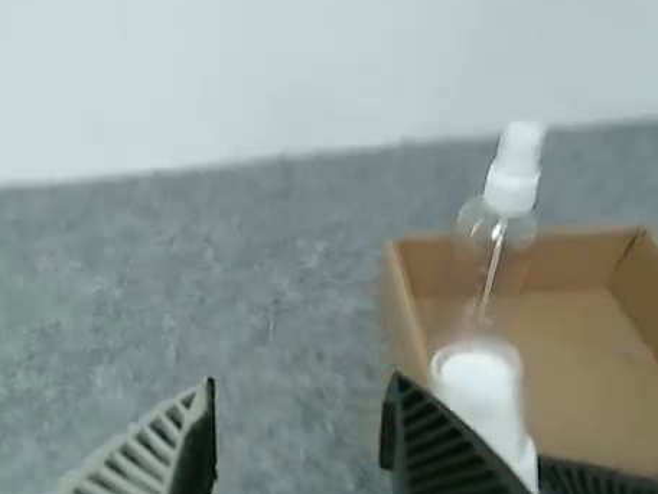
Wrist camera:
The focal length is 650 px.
Next: the boxed bottle at pixel x=498, y=218 or pixel x=645, y=70, which is closer to the camera?

the boxed bottle at pixel x=498, y=218

How far off is pixel x=160, y=120 from whoever took this picture (centimeters)?

48.8 centimeters

Is pixel x=160, y=214 in excess of 90 centimeters from the lens?

nope

how far pixel x=645, y=70 from pixel x=270, y=314
(Unit: centimeters)

38.7 centimeters

What's the depth of pixel x=559, y=195 in this frame (centimeters)?

51.3 centimeters

